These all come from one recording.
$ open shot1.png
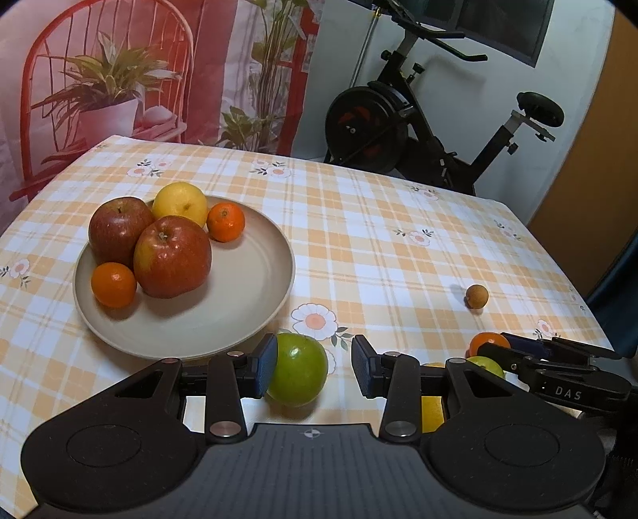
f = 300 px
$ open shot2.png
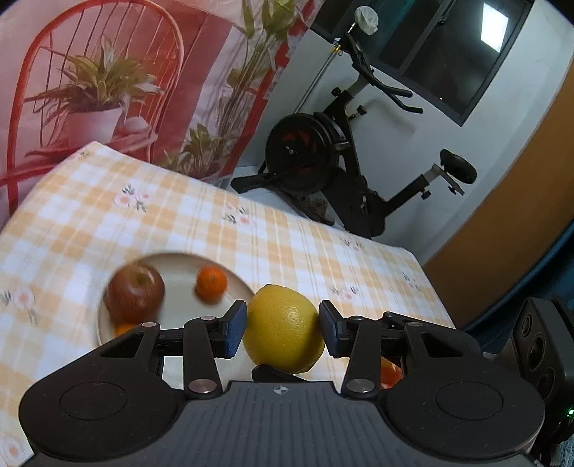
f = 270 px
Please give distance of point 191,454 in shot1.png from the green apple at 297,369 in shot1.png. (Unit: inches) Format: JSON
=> {"value_in": 4.9}
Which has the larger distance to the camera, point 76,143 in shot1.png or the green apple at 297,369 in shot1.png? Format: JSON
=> {"value": "point 76,143 in shot1.png"}
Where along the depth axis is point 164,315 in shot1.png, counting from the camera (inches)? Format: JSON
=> {"value_in": 8.5}
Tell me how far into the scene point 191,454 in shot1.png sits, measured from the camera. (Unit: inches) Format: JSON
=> {"value_in": 1.9}
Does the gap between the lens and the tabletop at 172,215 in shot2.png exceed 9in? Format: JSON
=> {"value": true}
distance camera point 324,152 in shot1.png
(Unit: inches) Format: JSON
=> {"value_in": 68.0}
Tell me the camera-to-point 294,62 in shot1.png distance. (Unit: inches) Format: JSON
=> {"value_in": 32.1}
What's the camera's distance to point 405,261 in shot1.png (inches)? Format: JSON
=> {"value_in": 13.4}
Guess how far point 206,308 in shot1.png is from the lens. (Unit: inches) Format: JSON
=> {"value_in": 9.1}
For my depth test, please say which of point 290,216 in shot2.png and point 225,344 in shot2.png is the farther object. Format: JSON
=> {"value": "point 290,216 in shot2.png"}
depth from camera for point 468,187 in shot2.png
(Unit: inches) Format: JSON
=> {"value_in": 46.5}
